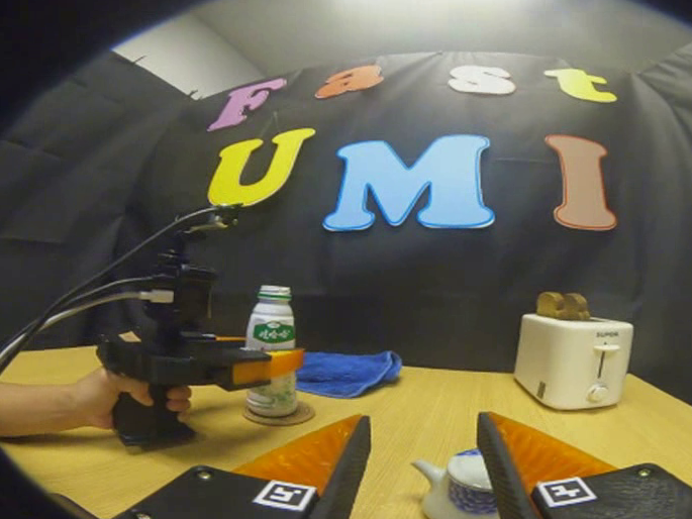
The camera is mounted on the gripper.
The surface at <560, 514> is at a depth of 31 mm.
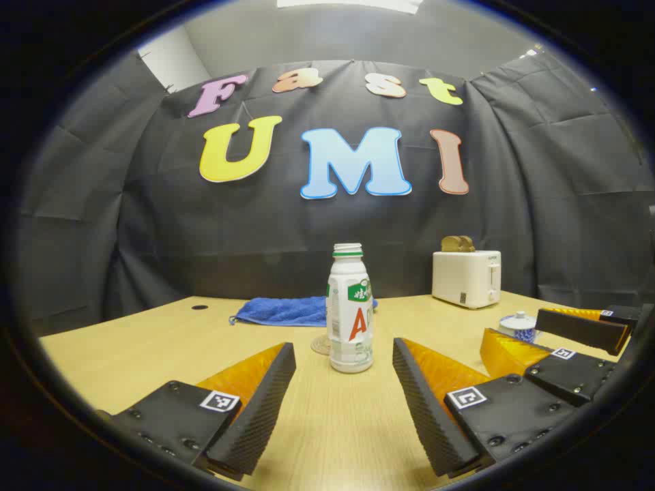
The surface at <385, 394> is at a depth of 209 mm.
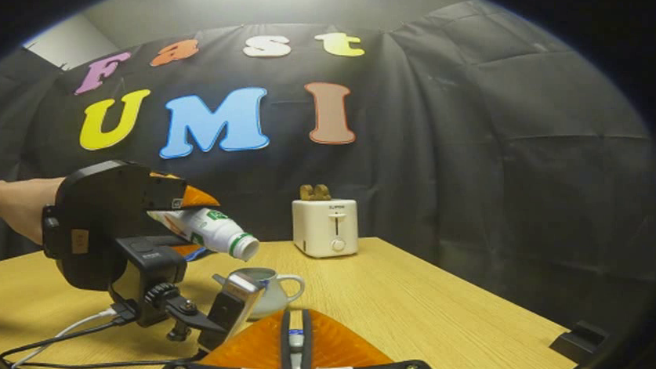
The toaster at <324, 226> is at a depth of 539 mm.
